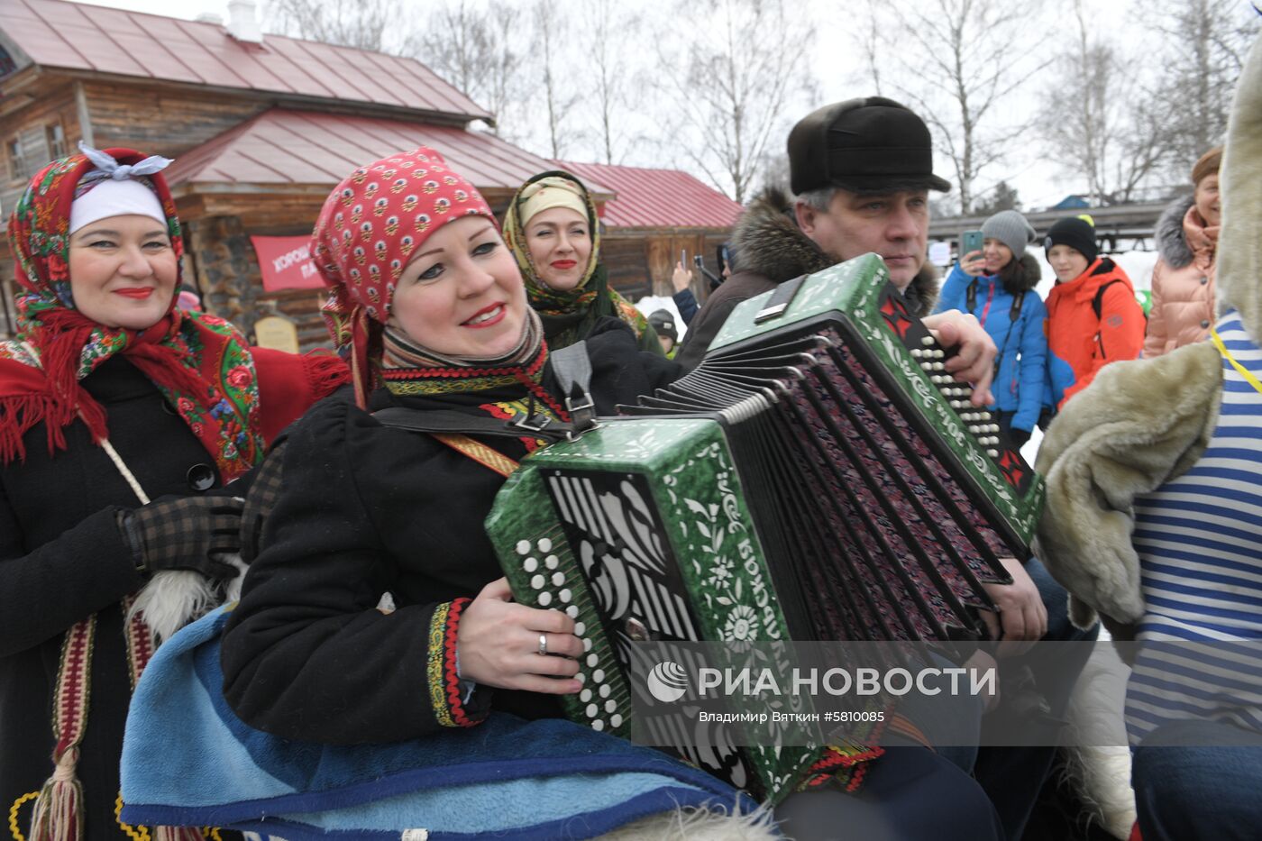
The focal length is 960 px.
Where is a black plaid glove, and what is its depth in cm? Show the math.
Position in the image: (185, 534)
Edge pixels: (123, 535), (240, 532)
Size in pixels = sqrt((240 - 123)**2 + (535 - 532)**2) = 117 px
Actual size ~ 16.7 cm
Depth = focal length * actual size / size in pixels = 960 * 16.7 / 117 = 137.0 cm
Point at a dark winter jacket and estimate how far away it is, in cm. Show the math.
Position in the image: (374, 551)
Edge pixels: (264, 729), (605, 320)
Size in pixels = sqrt((605 - 264)**2 + (729 - 320)**2) = 533 px
Actual size ~ 63.7 cm
Depth = focal length * actual size / size in pixels = 960 * 63.7 / 533 = 114.7 cm
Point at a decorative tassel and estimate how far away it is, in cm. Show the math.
Position in the image: (59, 803)
Edge pixels: (52, 840), (72, 748)
Size in pixels = sqrt((72 - 52)**2 + (840 - 748)**2) = 94 px
Actual size ~ 13.4 cm
Depth = focal length * actual size / size in pixels = 960 * 13.4 / 94 = 136.9 cm
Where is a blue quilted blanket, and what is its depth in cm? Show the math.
Position in the image: (380, 781)
Edge pixels: (128, 745), (754, 806)
Size in pixels = sqrt((754 - 128)**2 + (806 - 745)**2) = 629 px
Actual size ~ 73.3 cm
Depth = focal length * actual size / size in pixels = 960 * 73.3 / 629 = 111.9 cm
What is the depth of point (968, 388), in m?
1.218
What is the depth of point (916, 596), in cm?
109.4
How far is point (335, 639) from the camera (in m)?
1.103
